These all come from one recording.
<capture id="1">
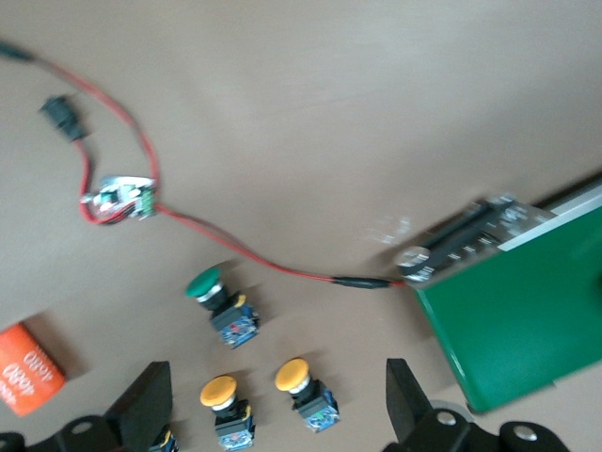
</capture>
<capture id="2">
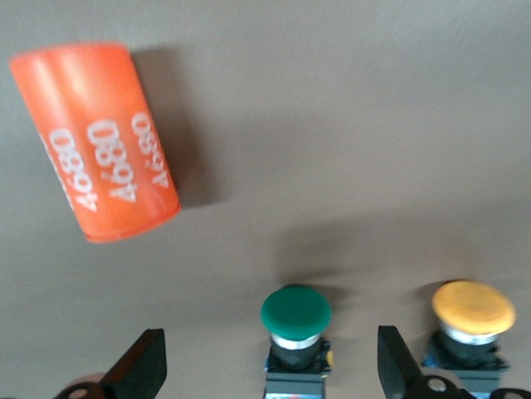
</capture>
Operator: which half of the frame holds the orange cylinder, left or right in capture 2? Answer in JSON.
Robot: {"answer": "left"}
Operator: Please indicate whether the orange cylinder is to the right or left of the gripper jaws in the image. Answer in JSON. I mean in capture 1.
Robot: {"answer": "left"}
